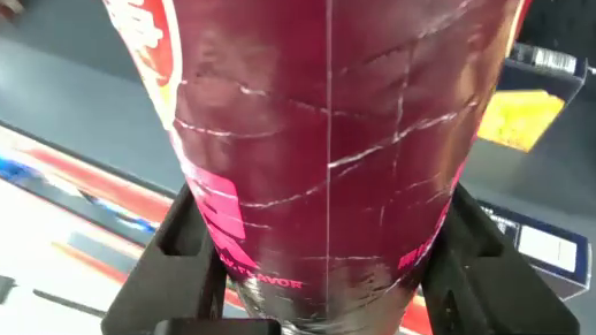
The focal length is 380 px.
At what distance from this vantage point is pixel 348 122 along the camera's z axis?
53 millimetres

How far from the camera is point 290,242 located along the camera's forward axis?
2.83 inches

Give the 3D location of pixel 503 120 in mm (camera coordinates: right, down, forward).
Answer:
(204, -47, 373)

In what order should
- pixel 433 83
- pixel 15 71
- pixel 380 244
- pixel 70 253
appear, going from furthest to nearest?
pixel 70 253, pixel 15 71, pixel 380 244, pixel 433 83

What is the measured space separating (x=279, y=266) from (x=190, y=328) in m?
0.021

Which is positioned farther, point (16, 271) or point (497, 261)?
point (16, 271)

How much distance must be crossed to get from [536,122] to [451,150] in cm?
36.1

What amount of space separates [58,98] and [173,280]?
20.94 inches

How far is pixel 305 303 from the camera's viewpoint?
0.287 feet

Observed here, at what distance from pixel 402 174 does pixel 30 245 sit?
162.4 cm

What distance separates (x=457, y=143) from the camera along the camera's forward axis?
6.3 centimetres

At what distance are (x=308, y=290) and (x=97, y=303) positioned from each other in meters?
1.371

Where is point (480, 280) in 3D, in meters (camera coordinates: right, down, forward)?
(0.037, 0.023, 0.078)

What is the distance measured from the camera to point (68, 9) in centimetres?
61.5

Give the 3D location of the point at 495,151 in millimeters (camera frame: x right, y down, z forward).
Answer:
(207, -17, 396)

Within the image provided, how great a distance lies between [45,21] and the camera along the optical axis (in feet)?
1.978

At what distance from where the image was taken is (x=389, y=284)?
0.287ft

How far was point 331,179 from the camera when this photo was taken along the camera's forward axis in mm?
60

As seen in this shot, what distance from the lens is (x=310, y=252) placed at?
2.90 inches

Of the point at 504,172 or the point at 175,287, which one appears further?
the point at 504,172

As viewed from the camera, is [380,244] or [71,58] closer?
[380,244]

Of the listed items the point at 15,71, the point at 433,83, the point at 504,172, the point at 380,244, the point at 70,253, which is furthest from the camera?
the point at 70,253

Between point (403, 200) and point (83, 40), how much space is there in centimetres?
64.3
